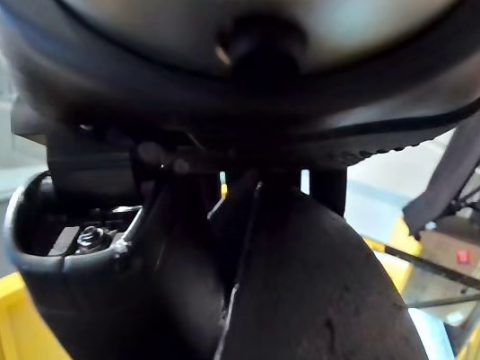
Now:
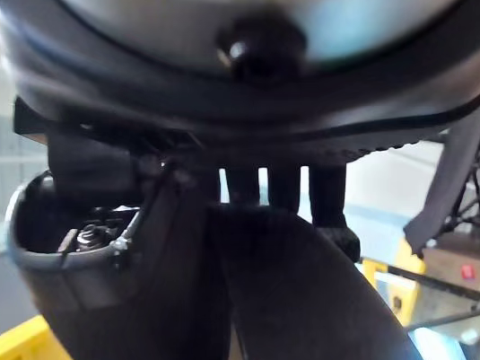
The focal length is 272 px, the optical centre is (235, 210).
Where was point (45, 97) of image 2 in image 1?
on the gripper
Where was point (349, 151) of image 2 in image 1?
on the gripper
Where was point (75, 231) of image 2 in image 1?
on the gripper
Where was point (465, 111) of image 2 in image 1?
on the gripper
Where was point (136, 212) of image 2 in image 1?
on the gripper
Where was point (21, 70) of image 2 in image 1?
moved
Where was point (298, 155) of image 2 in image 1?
on the gripper
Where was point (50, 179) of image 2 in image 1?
on the gripper
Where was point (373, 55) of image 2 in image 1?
on the gripper
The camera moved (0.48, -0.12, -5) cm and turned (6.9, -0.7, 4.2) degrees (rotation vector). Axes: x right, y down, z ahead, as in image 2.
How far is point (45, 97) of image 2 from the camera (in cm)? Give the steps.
Same point in image 1: it moves with the camera, so can't triangulate
Estimated depth: about 5.7 cm
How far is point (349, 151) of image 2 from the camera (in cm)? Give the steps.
Same point in image 1: it moves with the camera, so can't triangulate
Estimated depth: about 7.1 cm
